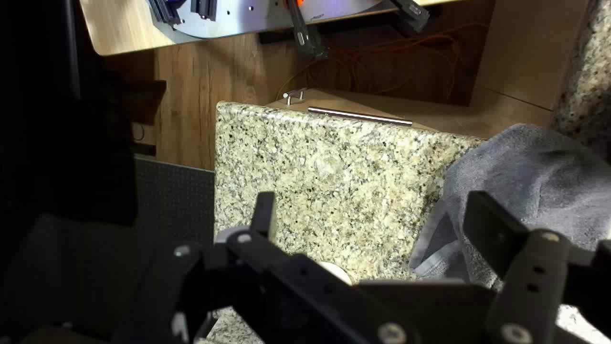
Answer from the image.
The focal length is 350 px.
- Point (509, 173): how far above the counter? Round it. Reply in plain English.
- Measured up from the counter, point (509, 173) is at 0.03m.
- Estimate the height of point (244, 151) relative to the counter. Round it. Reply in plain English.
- Measured up from the counter, point (244, 151) is at 0.00m.
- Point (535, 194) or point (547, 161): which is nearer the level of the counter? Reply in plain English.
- Of point (535, 194) and point (547, 161), point (547, 161) is lower.
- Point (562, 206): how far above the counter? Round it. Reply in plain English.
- Point (562, 206) is 0.05m above the counter.
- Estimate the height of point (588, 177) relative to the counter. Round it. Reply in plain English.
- Measured up from the counter, point (588, 177) is at 0.06m.
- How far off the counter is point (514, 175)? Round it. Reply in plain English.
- Measured up from the counter, point (514, 175) is at 0.03m.
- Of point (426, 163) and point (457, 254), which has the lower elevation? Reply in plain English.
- Of point (426, 163) and point (457, 254), point (426, 163) is lower.
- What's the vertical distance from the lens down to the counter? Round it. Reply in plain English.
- The camera is 0.60m above the counter.
